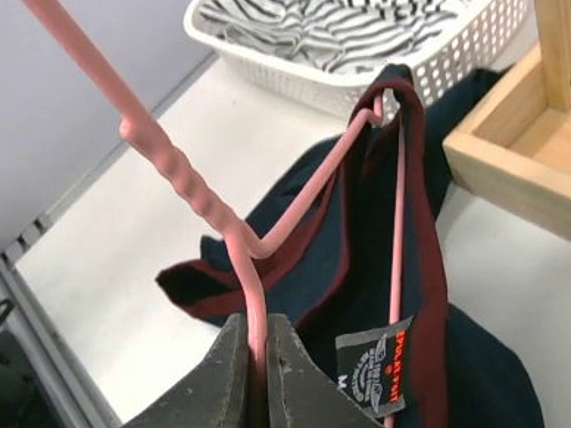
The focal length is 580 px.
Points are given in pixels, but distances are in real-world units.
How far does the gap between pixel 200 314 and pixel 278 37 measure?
0.998ft

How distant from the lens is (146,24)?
78.5 cm

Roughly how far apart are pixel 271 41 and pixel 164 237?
23.0 centimetres

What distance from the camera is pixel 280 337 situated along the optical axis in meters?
0.125

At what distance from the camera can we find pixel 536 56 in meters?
0.434

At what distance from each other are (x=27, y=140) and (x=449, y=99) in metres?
0.556

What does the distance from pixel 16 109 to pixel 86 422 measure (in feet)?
1.419

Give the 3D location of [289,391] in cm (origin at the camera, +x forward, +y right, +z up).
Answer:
(9.2, 0.1, -2.9)

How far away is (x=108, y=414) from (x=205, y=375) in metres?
0.425

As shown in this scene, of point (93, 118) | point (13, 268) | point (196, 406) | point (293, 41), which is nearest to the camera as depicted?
point (196, 406)

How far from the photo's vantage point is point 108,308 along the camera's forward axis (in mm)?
558

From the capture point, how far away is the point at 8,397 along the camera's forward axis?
48.7cm

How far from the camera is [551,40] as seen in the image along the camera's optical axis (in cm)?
41.0

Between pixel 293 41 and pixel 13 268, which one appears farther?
pixel 13 268

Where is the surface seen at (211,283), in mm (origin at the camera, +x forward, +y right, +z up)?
(479, -62, -58)

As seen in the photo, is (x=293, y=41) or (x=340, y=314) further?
(x=293, y=41)

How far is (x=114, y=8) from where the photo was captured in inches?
29.61

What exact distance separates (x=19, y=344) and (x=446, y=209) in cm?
43.5

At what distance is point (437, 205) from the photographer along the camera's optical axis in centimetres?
44.9

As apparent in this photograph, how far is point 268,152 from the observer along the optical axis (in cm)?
58.9

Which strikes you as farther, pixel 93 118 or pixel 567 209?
pixel 93 118

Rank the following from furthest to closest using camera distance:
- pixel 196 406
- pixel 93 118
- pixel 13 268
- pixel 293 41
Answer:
pixel 93 118
pixel 13 268
pixel 293 41
pixel 196 406

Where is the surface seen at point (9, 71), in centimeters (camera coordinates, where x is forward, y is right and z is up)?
(70.5, -33.7, 17.4)
